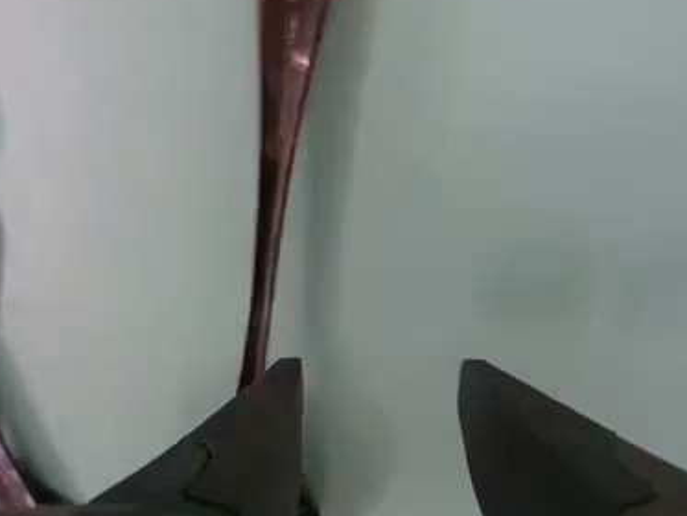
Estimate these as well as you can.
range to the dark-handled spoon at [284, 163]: 119 mm
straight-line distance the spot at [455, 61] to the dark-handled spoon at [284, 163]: 37 mm
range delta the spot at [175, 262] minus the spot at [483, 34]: 23 mm
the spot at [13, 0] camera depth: 119 mm
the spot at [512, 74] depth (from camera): 111 mm
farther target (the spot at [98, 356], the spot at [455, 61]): the spot at [98, 356]
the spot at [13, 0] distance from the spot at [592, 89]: 114 mm
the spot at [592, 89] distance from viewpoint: 110 mm
